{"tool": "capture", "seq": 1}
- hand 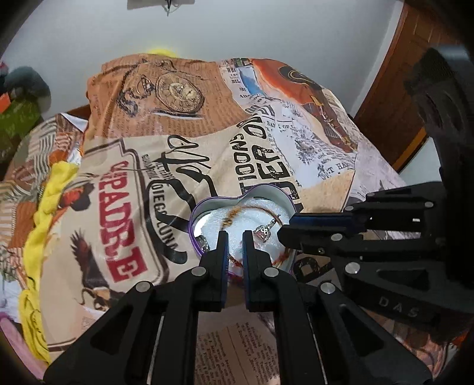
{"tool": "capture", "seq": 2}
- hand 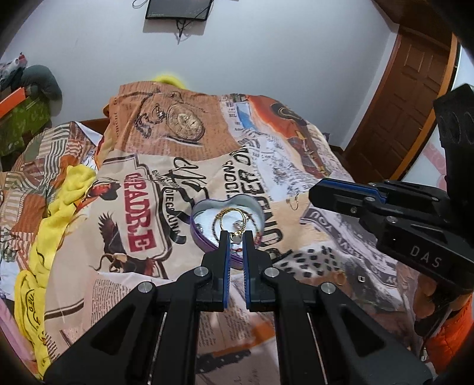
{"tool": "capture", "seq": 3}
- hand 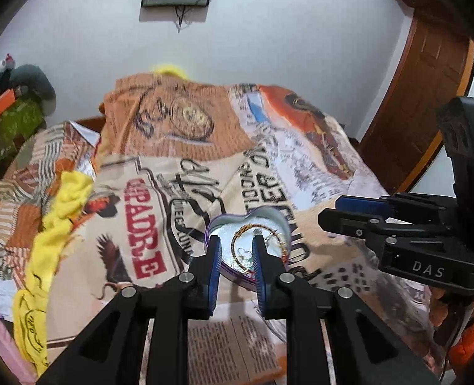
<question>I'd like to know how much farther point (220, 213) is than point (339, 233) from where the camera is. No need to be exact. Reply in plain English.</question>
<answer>The difference in camera distance, point (220, 213) minus point (339, 233), is 5 inches.</answer>
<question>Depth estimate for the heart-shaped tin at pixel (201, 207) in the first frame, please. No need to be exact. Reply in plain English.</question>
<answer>The heart-shaped tin at pixel (201, 207) in the first frame lies at roughly 6 inches from the camera.</answer>
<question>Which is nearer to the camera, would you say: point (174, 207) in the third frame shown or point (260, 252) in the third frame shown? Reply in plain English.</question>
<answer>Of the two, point (174, 207) in the third frame shown and point (260, 252) in the third frame shown, the one nearest the camera is point (260, 252) in the third frame shown.</answer>
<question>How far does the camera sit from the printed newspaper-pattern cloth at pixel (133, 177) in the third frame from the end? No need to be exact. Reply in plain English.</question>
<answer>The printed newspaper-pattern cloth at pixel (133, 177) in the third frame from the end has a depth from the camera of 7 inches.</answer>
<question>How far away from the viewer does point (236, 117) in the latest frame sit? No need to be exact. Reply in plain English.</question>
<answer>Point (236, 117) in the latest frame sits 22 inches from the camera.</answer>
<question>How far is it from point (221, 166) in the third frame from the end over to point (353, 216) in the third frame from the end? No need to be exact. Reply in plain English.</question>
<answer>The actual distance between point (221, 166) in the third frame from the end and point (353, 216) in the third frame from the end is close to 6 inches.</answer>
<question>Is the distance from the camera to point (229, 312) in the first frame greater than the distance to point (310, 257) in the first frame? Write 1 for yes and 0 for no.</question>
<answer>0</answer>
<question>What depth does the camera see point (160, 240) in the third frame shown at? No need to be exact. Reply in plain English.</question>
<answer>Point (160, 240) in the third frame shown sits 8 inches from the camera.</answer>
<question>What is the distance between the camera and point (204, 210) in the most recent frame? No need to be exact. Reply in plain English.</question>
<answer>The distance between the lens and point (204, 210) in the most recent frame is 10 inches.</answer>
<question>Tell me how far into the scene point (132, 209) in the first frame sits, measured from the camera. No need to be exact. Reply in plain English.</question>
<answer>Point (132, 209) in the first frame appears at a camera distance of 6 inches.</answer>
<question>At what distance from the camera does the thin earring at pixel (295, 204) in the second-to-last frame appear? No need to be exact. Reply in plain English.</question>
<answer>From where the picture was taken, the thin earring at pixel (295, 204) in the second-to-last frame is about 12 inches away.</answer>
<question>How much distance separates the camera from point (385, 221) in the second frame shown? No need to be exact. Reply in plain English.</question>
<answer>The estimated depth of point (385, 221) in the second frame shown from the camera is 3 inches.</answer>
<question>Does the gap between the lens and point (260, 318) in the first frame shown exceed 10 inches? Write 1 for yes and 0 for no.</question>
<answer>0</answer>
